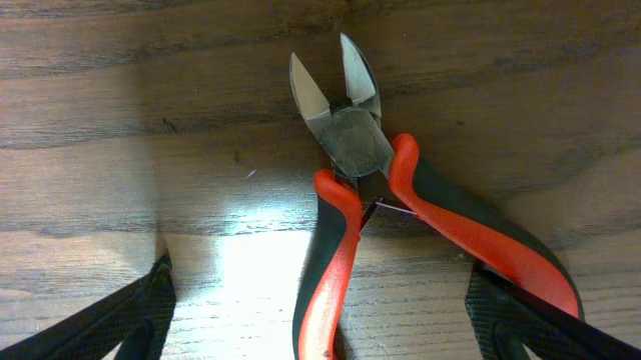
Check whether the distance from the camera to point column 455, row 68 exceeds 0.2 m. No.
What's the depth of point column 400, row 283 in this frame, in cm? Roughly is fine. 10 cm from the camera.
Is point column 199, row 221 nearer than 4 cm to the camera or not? No.
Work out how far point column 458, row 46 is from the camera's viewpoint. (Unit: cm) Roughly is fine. 7 cm from the camera.
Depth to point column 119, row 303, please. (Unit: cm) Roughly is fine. About 7 cm.
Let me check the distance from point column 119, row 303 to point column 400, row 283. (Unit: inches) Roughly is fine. Best guess: 3 in.
